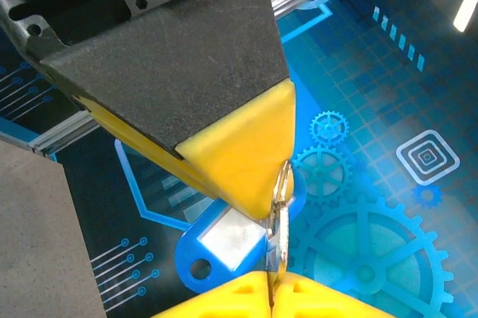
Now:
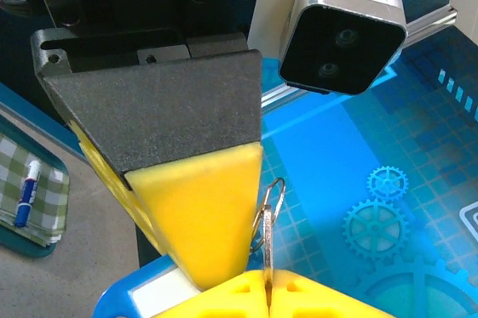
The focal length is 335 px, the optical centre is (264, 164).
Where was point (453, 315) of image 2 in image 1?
[393, 245]
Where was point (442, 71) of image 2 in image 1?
[376, 8]
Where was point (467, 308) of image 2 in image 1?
[404, 237]
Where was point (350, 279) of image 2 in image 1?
[300, 225]
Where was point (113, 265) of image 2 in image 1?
[53, 245]
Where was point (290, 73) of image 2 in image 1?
moved
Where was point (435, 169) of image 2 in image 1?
[373, 110]
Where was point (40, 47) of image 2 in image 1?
moved
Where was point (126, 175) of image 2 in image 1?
moved
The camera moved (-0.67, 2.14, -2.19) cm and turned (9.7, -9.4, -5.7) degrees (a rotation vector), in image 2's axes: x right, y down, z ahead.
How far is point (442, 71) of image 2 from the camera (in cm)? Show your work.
Same point in image 1: (376, 8)
Lens distortion: small
Corrected for the turn = (376, 8) rotated by (-9.7, 9.4, 5.7) degrees = (445, 78)
Parallax in y = 78 - 71 = 7 px, too small to triangulate
Depth by eye: about 77.9 cm
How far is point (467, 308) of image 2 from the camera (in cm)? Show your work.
Same point in image 1: (404, 237)
Lens distortion: small
Corrected for the turn = (404, 237) rotated by (-9.7, 9.4, 5.7) degrees = (473, 328)
Parallax in y = 328 - 308 = 20 px
Pixels from centre = 328 - 164 = 164 px
Depth = (focal length * move down - pixels from centre * move ahead) / parallax = (335 * 2.14 - 164 * (-2.19)) / 20 = (716.9 - (-359.16)) / 20 = 1076.06 / 20 = 53.8 cm
